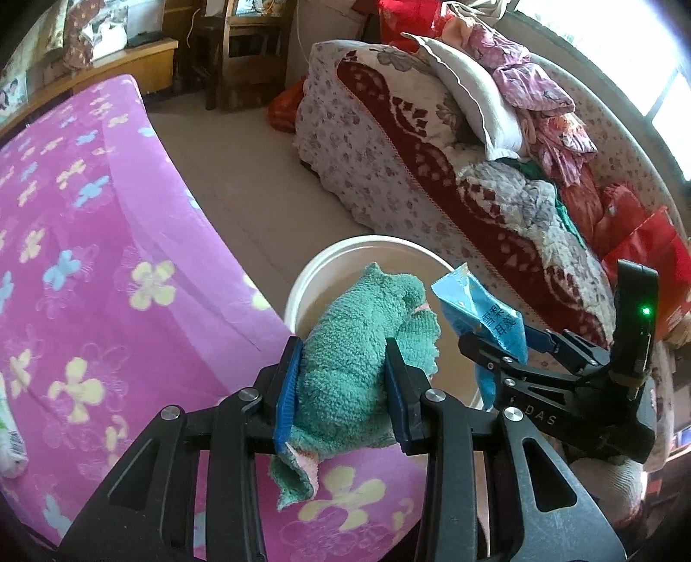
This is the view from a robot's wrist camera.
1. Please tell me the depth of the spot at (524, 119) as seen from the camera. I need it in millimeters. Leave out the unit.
522
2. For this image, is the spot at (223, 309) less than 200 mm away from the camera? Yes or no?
Yes.
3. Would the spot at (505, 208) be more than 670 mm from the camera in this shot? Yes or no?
No.
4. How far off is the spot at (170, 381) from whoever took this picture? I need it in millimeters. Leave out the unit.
120
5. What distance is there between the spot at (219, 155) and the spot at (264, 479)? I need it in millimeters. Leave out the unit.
1047
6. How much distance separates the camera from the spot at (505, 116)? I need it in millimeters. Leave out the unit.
450
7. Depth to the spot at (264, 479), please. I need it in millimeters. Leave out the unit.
109
